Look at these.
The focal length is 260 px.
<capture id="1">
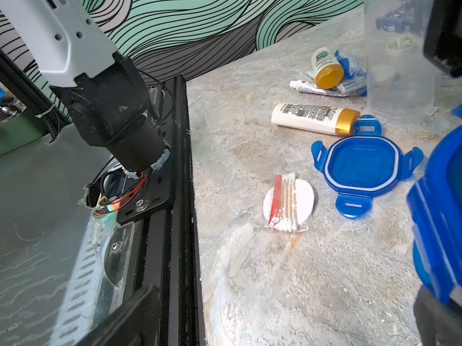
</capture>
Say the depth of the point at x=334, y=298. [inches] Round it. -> 8 inches
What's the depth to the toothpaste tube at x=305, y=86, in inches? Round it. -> 16 inches
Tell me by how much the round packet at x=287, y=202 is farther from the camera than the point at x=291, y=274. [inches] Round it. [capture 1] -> 2 inches
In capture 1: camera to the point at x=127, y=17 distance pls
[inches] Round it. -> 23 inches
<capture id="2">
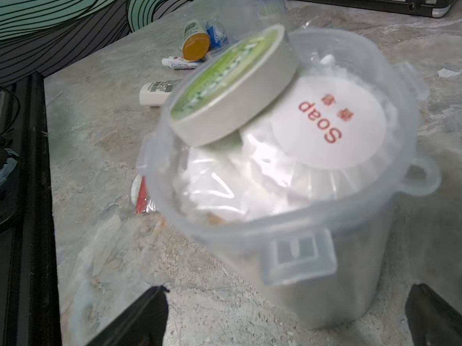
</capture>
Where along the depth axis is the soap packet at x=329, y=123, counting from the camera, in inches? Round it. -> 3 inches
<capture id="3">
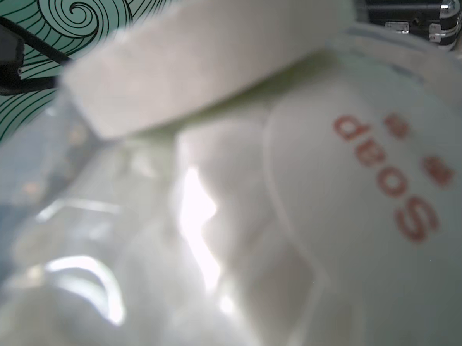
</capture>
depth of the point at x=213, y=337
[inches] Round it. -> 3 inches
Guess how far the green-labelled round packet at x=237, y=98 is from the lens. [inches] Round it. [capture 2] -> 3 inches
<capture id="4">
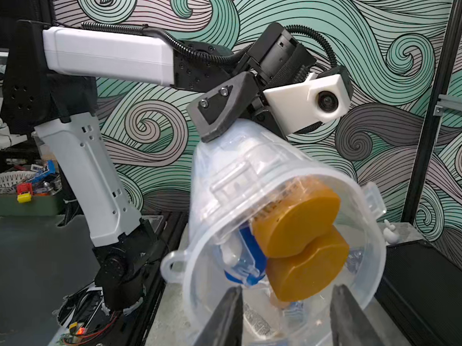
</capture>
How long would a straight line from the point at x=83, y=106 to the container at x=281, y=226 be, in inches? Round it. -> 17 inches
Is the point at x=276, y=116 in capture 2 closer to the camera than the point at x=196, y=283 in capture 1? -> yes
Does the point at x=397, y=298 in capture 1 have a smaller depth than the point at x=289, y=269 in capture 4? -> no
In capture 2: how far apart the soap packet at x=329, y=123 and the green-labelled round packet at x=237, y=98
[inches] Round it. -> 1 inch
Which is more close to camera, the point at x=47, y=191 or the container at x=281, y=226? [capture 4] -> the container at x=281, y=226
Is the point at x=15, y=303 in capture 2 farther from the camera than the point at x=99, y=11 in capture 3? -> no
